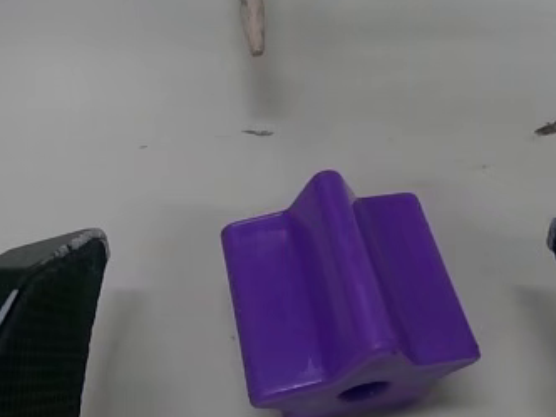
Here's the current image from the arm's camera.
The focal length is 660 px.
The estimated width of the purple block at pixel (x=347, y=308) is 0.034 meters.
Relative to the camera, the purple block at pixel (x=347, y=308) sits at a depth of 0.090 meters.
